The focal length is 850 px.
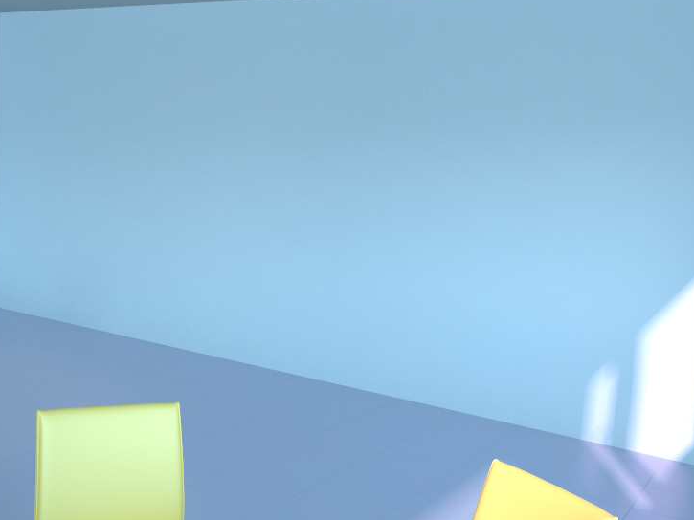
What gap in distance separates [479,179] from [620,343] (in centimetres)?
124

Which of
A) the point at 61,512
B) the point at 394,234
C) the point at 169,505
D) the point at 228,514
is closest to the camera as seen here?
the point at 61,512

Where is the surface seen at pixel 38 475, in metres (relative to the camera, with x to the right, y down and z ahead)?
(-0.71, 0.49, 1.91)

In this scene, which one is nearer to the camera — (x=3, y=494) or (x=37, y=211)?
(x=3, y=494)

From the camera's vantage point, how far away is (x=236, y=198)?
19.2 feet

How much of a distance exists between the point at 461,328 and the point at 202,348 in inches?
80.4

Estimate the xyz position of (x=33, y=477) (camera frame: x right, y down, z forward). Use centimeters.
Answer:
(-128, 89, 339)

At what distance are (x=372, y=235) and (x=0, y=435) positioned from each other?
246 centimetres

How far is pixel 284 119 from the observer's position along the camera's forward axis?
5.69 meters

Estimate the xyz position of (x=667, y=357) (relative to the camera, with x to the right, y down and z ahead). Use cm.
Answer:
(166, 51, 442)

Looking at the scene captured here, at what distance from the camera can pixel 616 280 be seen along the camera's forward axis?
4582mm

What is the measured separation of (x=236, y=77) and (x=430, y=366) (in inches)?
95.3

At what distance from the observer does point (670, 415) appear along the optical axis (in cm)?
439

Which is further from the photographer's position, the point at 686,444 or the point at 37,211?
the point at 37,211

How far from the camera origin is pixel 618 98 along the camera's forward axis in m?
4.67

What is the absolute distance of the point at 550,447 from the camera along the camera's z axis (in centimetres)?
443

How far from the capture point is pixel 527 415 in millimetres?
4791

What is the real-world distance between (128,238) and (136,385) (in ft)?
5.73

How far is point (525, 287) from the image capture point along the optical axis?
15.8ft

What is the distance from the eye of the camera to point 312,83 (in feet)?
18.4

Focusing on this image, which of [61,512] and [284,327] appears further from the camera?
[284,327]

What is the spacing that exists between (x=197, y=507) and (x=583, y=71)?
316 cm

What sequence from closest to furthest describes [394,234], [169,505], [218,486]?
1. [169,505]
2. [218,486]
3. [394,234]
